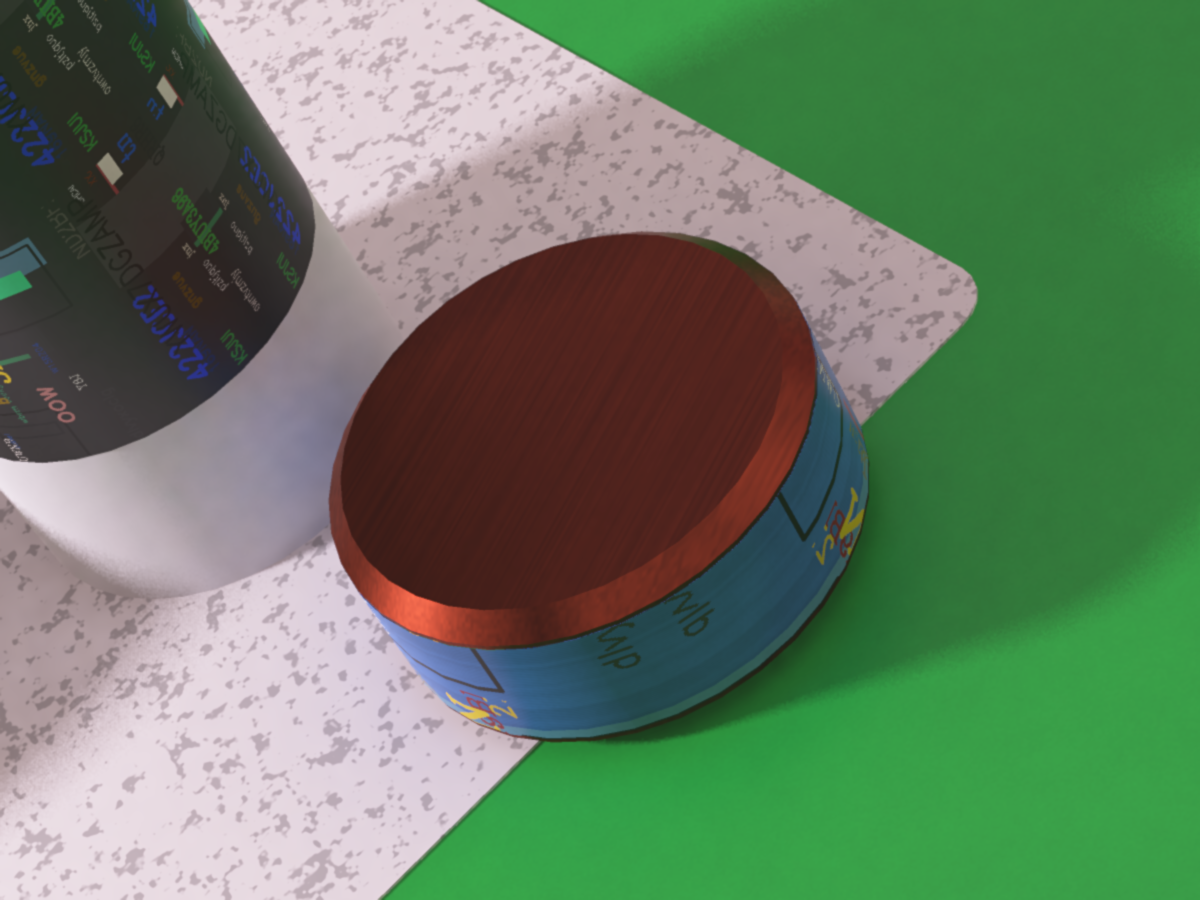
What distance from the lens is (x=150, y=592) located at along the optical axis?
2.028 ft

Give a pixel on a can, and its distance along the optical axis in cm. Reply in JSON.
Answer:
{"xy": [601, 486], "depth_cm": 54.5}

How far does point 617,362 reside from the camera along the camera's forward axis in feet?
1.842

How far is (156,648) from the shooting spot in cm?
61.2

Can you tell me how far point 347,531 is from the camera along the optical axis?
0.561 m

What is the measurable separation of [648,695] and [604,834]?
2.3 centimetres

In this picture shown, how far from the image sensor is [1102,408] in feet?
1.850

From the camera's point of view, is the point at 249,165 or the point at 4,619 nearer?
the point at 249,165

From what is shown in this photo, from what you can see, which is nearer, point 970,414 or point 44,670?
point 970,414

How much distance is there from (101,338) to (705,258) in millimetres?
100

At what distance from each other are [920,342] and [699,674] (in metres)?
0.078

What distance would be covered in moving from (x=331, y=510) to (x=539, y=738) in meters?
0.051

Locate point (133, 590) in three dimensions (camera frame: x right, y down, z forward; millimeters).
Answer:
(-83, 25, 620)

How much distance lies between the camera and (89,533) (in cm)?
60.7

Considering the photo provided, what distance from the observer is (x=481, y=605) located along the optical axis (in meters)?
0.539

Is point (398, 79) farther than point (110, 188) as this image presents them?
Yes

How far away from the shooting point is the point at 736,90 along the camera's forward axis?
2.121 feet

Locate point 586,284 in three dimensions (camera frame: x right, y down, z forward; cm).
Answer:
(-0.2, -2.7, 57.6)
